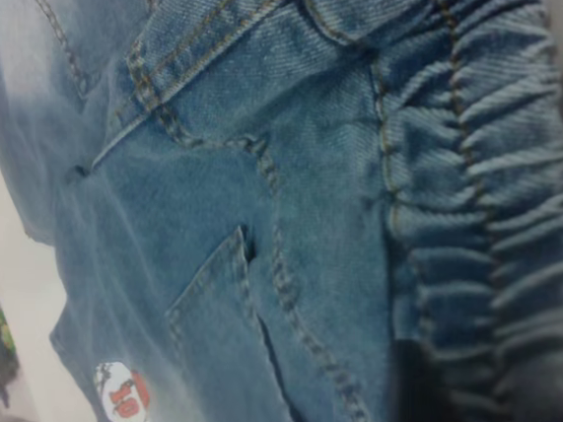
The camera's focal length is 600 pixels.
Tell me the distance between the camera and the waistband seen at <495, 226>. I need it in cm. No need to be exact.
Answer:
14
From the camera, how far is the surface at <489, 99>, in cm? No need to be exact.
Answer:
14
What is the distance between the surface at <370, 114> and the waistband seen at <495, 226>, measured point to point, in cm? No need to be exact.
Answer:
4
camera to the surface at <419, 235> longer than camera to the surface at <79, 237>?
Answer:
Nope.
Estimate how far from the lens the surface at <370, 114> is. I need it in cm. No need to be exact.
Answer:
16
